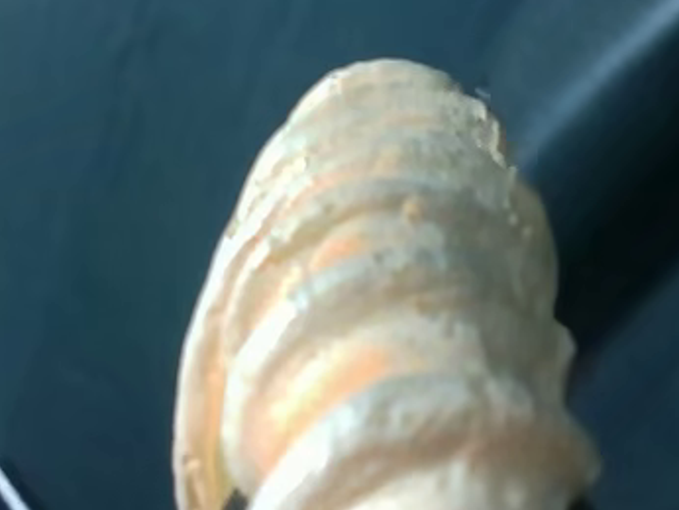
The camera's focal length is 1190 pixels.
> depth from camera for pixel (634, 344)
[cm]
Approx. 30.6 cm
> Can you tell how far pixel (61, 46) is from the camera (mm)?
Approx. 562 mm
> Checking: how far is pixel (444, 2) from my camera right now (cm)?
Approx. 37.6 cm
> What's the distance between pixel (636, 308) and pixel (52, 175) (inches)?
Approx. 12.8 in
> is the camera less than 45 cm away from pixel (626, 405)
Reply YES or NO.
YES
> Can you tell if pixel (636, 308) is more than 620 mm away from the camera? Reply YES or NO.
NO
